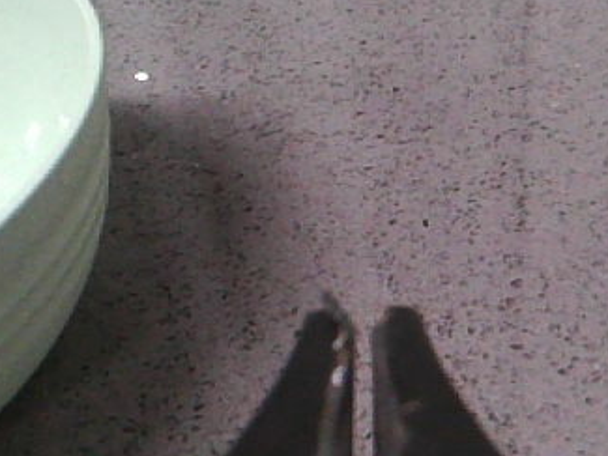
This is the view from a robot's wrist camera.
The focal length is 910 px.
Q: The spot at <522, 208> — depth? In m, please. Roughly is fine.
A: 0.31 m.
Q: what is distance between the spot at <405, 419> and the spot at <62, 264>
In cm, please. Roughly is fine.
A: Close to 15 cm.
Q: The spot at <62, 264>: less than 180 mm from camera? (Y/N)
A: N.
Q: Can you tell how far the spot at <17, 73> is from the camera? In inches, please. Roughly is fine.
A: 12 in, roughly.
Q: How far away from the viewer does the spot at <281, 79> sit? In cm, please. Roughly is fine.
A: The depth is 38 cm.
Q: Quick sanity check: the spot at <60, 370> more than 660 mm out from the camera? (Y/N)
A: N.
